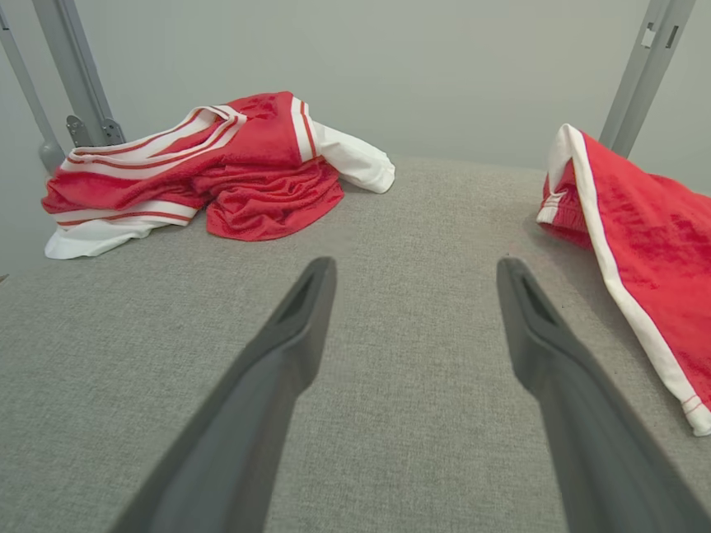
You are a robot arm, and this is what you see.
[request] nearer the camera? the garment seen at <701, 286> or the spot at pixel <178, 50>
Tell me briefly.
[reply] Looks like the garment seen at <701, 286>.
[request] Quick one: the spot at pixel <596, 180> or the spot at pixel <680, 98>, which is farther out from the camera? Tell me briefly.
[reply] The spot at pixel <680, 98> is more distant.
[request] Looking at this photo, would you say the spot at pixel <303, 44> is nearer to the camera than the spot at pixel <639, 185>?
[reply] No.
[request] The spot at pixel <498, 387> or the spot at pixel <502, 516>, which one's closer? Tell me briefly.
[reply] The spot at pixel <502, 516> sits closer.
